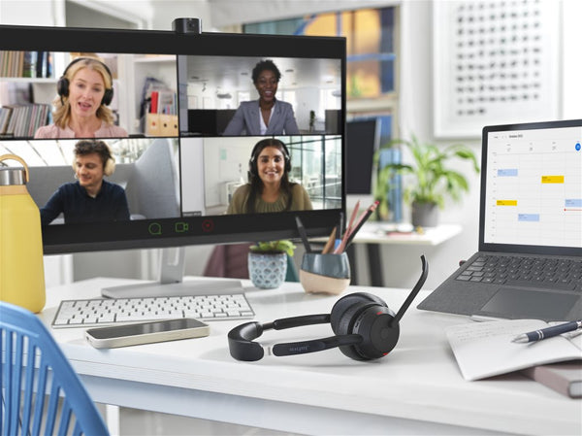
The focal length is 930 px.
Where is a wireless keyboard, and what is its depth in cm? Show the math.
Pixel: (151, 309)
Edge pixels: (54, 317), (248, 305)
Span in the image = √((248 − 54)² + (317 − 305)²) = 194 px
True span ≈ 25.3 cm
Distance = focal length × true span ÷ span in the image = 930 × 25.3 ÷ 194 = 121.3 cm
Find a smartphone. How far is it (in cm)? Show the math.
Pixel: (145, 332)
Edge pixels: (86, 339), (209, 327)
Span in the image = √((209 − 86)² + (339 − 327)²) = 124 px
True span ≈ 14.3 cm
Distance = focal length × true span ÷ span in the image = 930 × 14.3 ÷ 124 = 107.2 cm
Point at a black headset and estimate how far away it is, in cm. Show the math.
Pixel: (346, 323)
Edge pixels: (230, 349), (416, 294)
Span in the image = √((416 − 230)² + (349 − 294)²) = 194 px
True span ≈ 20.9 cm
Distance = focal length × true span ÷ span in the image = 930 × 20.9 ÷ 194 = 100.2 cm
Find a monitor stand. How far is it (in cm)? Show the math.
Pixel: (174, 282)
Edge pixels: (101, 289), (239, 280)
Span in the image = √((239 − 101)² + (289 − 280)²) = 138 px
True span ≈ 21.1 cm
Distance = focal length × true span ÷ span in the image = 930 × 21.1 ÷ 138 = 142.2 cm
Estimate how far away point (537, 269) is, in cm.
120.5
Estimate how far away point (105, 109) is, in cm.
130.9
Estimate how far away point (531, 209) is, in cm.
125.5
